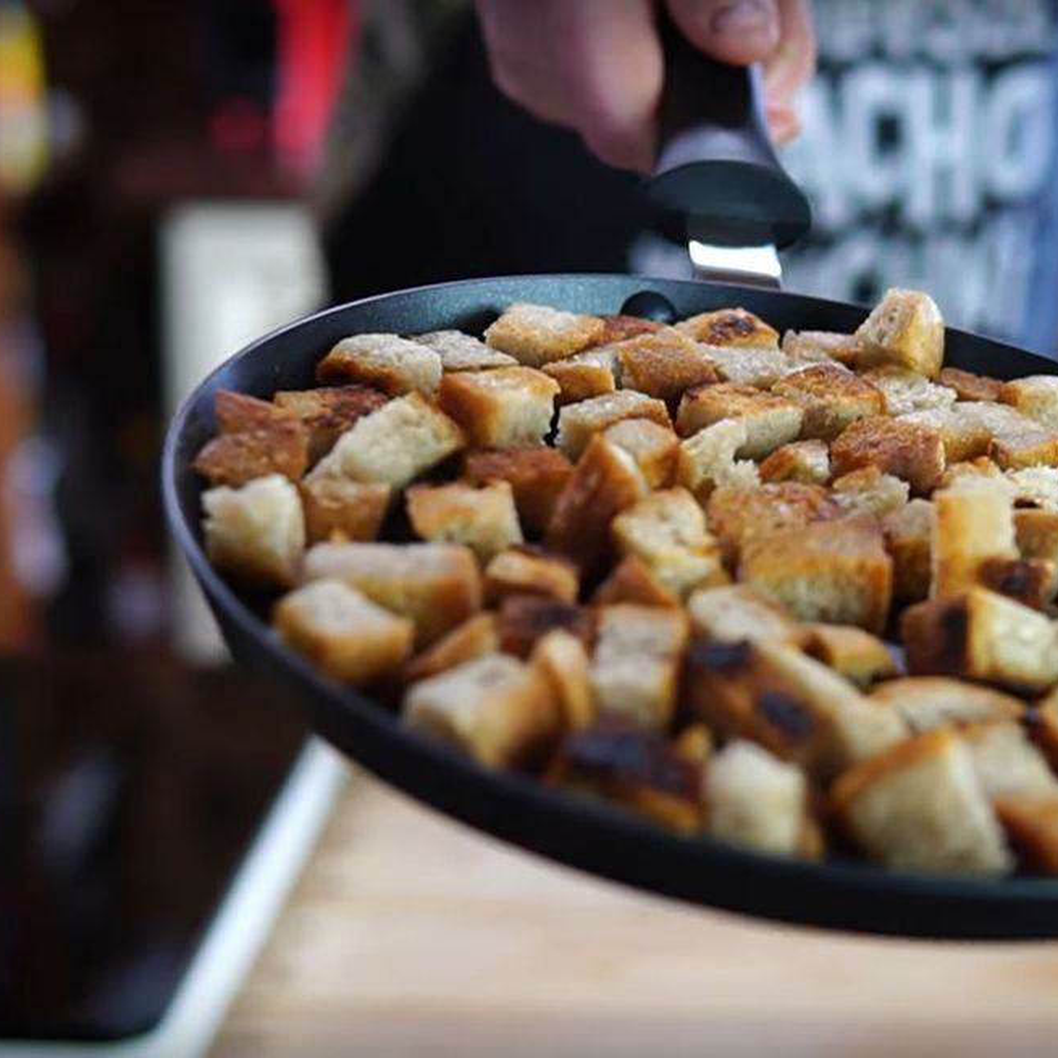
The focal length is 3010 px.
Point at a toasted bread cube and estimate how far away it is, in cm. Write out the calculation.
Position in the image: (406, 579)
Endpoints: (302, 556), (478, 600)
Size in the image = √((478 - 302)² + (600 - 556)²) = 181 px
Actual size ≈ 3.5 cm
Depth = focal length · actual size / size in the image = 3010 · 3.5 / 181 = 58.2 cm
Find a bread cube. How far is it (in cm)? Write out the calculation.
Position in the image: (923, 808)
Endpoints: (845, 774), (1010, 853)
Size in the image = √((1010 - 845)² + (853 - 774)²) = 183 px
Actual size ≈ 3.3 cm
Depth = focal length · actual size / size in the image = 3010 · 3.3 / 183 = 54.3 cm
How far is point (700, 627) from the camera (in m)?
0.583
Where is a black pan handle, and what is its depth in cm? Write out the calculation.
Position in the image: (717, 155)
Endpoints: (664, 13), (748, 244)
Size in the image = √((748 - 664)² + (244 - 13)²) = 246 px
Actual size ≈ 5.7 cm
Depth = focal length · actual size / size in the image = 3010 · 5.7 / 246 = 69.7 cm
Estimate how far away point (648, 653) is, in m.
0.569
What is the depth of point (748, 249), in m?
0.705
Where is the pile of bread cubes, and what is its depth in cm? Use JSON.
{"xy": [806, 590], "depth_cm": 59.7}
